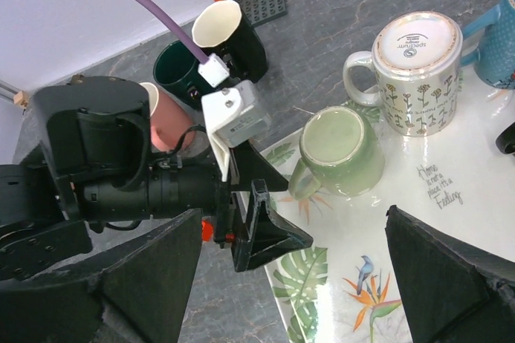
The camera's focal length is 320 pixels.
When the leaf-print tray at (459, 185) is dragged toward the photo's centre, which side of it trails, right or left?
Answer:
right
Would the NumPy slice img[:, :img.shape[1] // 2] include the handle at (360, 59)?
Answer:
no
To hold on to the mug at (413, 57) for as long as possible while panning, which way should the camera go, right or left?
Answer:
right
